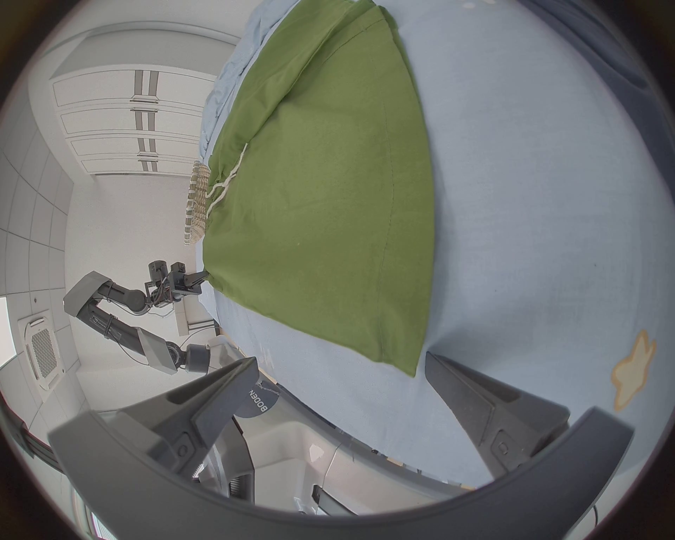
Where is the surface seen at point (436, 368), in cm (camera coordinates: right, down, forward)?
(4.8, 4.7, 7.5)

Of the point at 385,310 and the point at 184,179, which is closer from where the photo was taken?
the point at 385,310

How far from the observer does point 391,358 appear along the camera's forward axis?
0.097m

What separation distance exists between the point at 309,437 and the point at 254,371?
0.147 meters

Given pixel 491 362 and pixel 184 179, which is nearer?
pixel 491 362

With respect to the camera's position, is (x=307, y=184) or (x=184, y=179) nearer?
(x=307, y=184)

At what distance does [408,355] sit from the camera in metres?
0.089

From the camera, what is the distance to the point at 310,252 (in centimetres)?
13.7

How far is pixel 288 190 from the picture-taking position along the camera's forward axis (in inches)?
6.15

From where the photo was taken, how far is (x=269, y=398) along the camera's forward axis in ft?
0.710

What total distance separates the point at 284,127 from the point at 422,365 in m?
0.235

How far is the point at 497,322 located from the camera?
6.2 cm

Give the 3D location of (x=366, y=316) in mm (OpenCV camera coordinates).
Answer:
(17, 27, 104)

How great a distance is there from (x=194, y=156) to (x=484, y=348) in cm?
246.1

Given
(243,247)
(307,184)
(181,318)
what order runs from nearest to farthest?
1. (307,184)
2. (243,247)
3. (181,318)

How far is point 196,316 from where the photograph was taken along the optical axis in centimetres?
264.6

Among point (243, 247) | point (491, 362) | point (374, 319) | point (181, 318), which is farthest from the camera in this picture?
point (181, 318)

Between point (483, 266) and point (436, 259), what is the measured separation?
22 millimetres

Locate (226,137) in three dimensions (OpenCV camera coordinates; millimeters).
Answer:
(-162, -196, 206)

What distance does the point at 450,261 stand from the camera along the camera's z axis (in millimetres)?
77

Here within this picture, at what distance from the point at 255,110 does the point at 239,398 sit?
0.890ft

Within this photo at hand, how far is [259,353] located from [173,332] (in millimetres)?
3136

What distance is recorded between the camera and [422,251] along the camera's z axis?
82 mm
